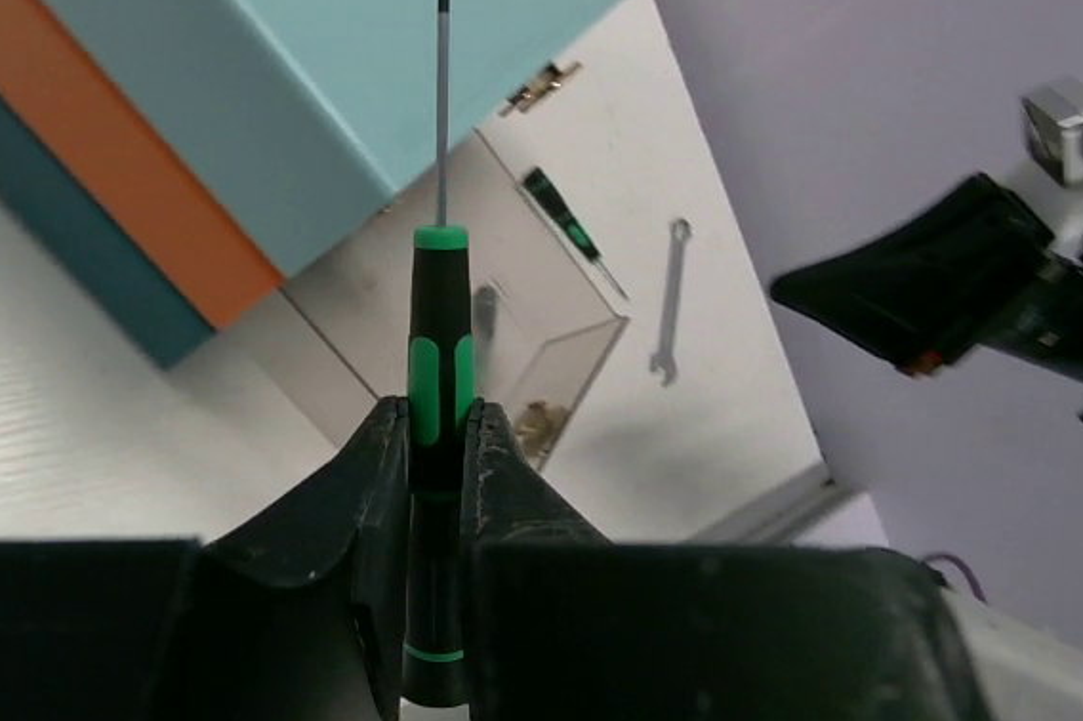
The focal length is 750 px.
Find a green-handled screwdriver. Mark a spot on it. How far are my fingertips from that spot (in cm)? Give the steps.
Where the fingertips would meet: pixel (442, 418), depth: about 14.9 cm
Green-handled screwdriver: pixel (439, 350), depth: about 13.3 cm
Forward = object depth - fingertip depth = 13.3 - 14.9 = -1.6 cm
Right of the fingertips: about 0.0 cm
Down from the fingertips: about -1.4 cm
Straight-line distance = sqrt(forward^2 + right^2 + down^2) = sqrt((-1.6)^2 + 0.0^2 + (-1.4)^2) = 2.1 cm
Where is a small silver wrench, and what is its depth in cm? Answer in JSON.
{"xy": [664, 359], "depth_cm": 68.7}
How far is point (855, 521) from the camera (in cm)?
81.0
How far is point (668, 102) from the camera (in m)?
0.831
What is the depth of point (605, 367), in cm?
63.5
